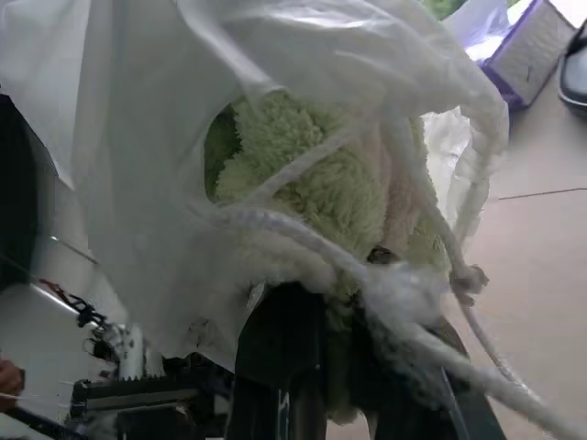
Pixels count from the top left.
need distance the towel at (321, 192) to the spot at (312, 137)
[mm]
-> 12mm
need distance the spot at (348, 104) to the spot at (309, 192)
Options: 21mm | 41mm | 81mm
-> 21mm
need distance the spot at (193, 172) to the spot at (468, 65)
Options: 42mm | 73mm
-> 73mm
need distance the spot at (191, 170) to the spot at (296, 120)
[mm]
-> 29mm
Depth estimate for the towel at (321, 192), please.
Options: 74mm | 155mm
-> 74mm
